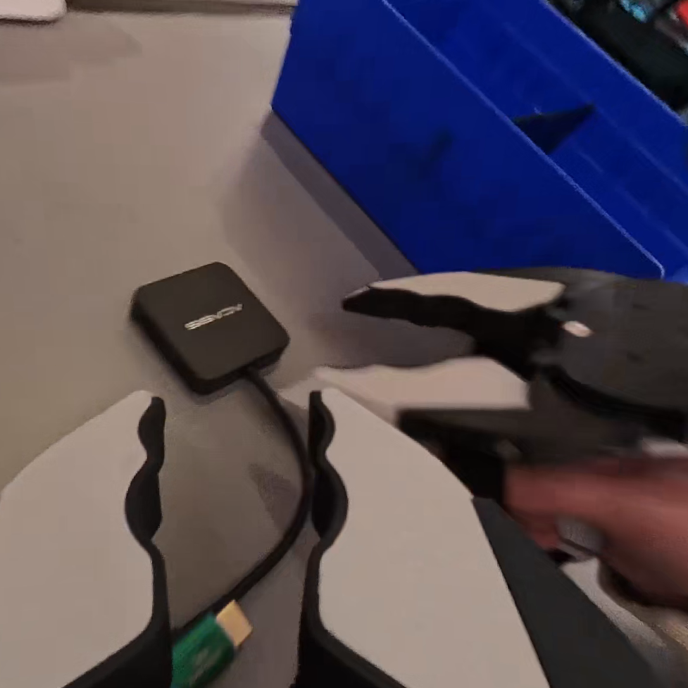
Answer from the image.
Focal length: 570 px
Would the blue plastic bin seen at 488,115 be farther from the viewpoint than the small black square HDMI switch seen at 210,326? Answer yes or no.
Yes.

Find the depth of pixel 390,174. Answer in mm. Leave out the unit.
392

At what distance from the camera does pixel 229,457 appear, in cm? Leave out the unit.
24.5

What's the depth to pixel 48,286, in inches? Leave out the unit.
10.1

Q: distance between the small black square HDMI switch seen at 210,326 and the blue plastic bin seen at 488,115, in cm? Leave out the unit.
18.4

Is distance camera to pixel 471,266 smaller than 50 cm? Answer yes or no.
Yes.

